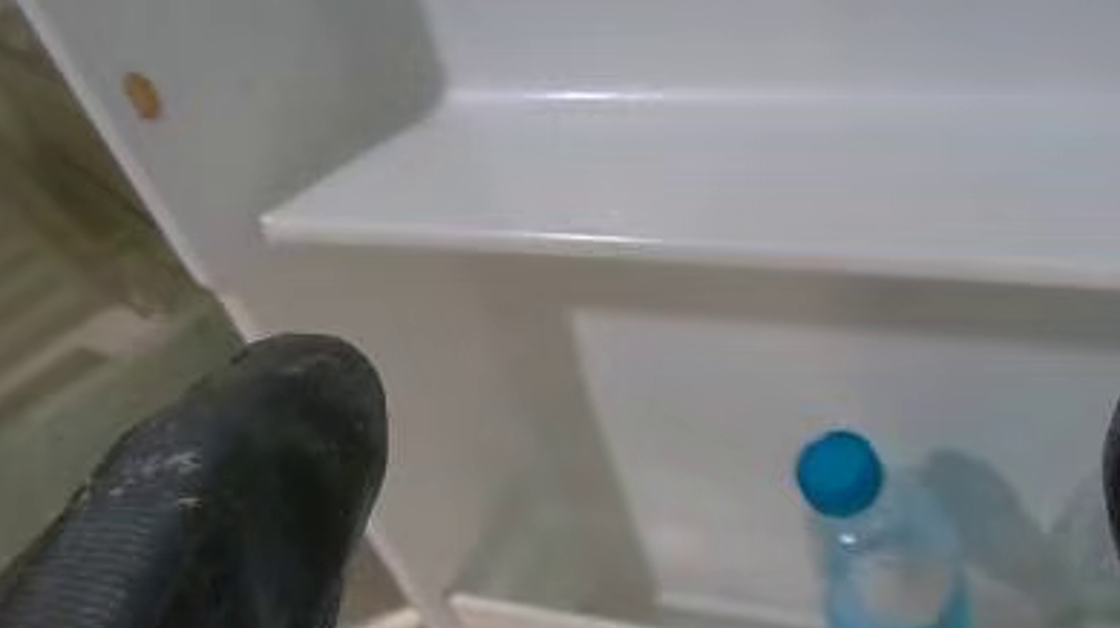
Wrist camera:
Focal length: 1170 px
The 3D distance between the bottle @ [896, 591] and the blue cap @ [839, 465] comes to 67 mm.
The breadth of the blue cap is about 29 mm.
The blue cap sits 422 mm from the camera.
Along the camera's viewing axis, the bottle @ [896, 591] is 453 mm out.
